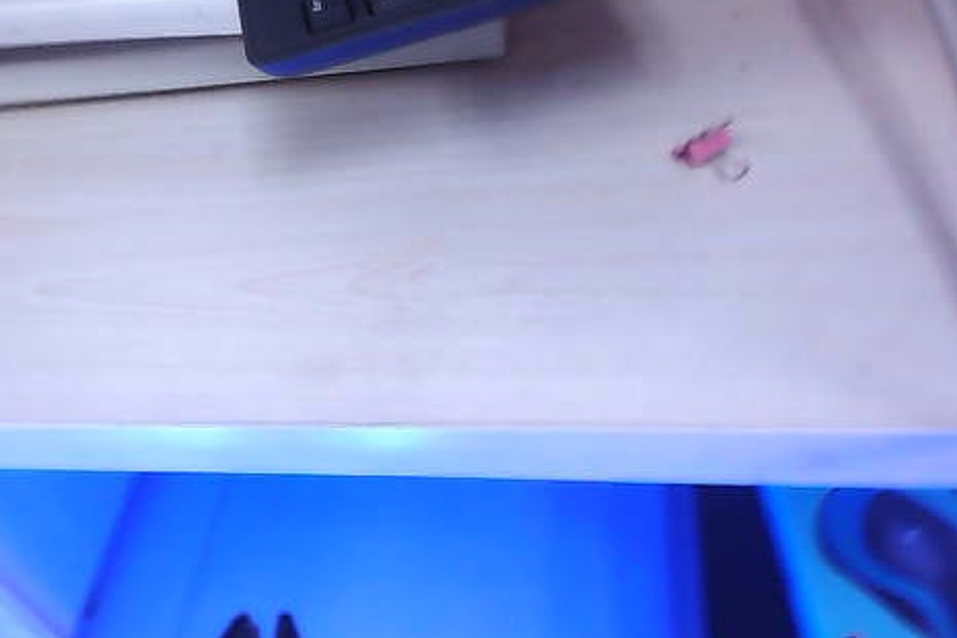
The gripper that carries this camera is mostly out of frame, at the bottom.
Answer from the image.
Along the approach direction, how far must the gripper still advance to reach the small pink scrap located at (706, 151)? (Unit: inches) 9 in
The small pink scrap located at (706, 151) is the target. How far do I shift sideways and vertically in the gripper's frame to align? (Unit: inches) right: 5 in / down: 2 in
